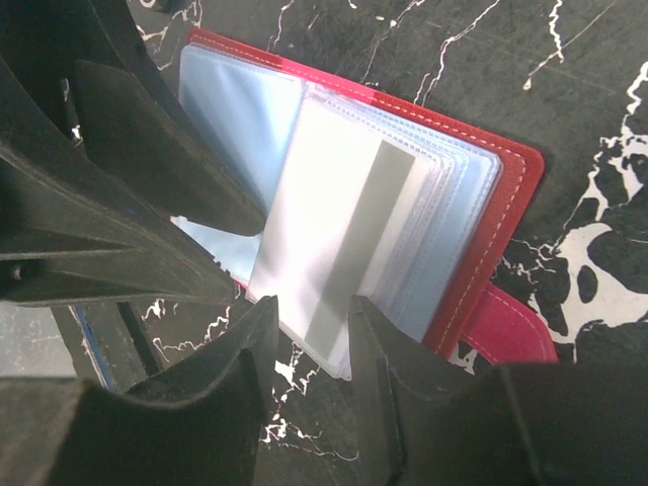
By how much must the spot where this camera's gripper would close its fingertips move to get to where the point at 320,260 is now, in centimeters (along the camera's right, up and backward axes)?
(0.2, 1.4, -1.3)

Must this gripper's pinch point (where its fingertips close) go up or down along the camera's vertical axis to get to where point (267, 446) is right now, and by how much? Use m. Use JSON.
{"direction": "down", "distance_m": 0.084}

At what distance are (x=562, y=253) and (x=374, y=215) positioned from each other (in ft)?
0.183

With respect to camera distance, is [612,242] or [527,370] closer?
[527,370]

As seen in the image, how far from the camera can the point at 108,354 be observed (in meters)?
0.342

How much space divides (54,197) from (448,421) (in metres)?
0.133

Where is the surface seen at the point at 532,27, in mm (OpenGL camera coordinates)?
(55, 57, -116)

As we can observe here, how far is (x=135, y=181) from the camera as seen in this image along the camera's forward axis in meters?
0.177

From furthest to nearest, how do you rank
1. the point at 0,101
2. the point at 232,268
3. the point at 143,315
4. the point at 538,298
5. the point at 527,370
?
1. the point at 143,315
2. the point at 232,268
3. the point at 538,298
4. the point at 0,101
5. the point at 527,370

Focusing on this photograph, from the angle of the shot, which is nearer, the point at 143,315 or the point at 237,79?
the point at 237,79

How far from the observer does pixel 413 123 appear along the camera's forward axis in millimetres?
135

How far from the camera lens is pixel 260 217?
0.181m

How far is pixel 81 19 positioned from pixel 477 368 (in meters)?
0.168

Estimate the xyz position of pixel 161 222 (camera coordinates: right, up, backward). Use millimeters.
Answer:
(-53, 7, -142)

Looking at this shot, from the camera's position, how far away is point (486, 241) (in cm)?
12.8

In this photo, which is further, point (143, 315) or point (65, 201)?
point (143, 315)

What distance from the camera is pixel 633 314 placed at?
112 millimetres

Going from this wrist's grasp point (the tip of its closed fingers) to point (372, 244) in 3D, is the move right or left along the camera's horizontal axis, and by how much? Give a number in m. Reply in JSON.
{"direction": "right", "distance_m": 0.020}

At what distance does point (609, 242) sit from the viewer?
113 millimetres

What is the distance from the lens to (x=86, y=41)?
14.1 centimetres

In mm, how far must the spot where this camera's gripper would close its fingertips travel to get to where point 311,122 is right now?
63

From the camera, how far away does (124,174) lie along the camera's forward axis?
0.575 ft

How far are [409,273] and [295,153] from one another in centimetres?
6.1

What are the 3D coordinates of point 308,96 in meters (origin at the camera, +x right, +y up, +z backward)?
(-0.006, 0.051, -0.153)

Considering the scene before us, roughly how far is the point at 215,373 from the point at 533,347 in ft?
0.307

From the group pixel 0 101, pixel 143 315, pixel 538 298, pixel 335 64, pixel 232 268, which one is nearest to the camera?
pixel 0 101

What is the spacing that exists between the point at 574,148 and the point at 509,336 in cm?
5.6
